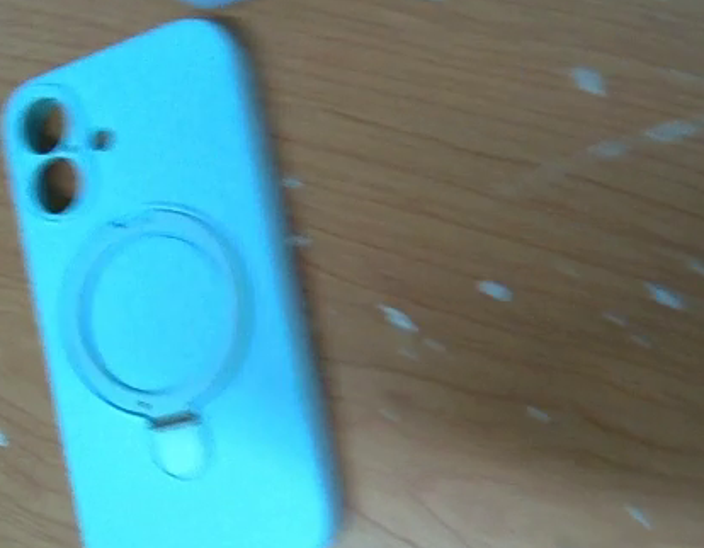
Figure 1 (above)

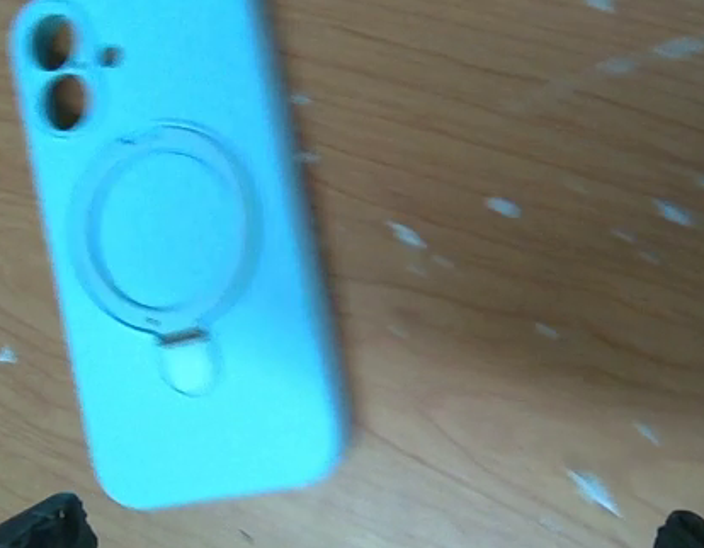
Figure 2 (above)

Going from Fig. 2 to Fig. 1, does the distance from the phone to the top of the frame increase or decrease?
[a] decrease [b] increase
b
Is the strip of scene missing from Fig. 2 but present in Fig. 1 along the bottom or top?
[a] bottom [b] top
b
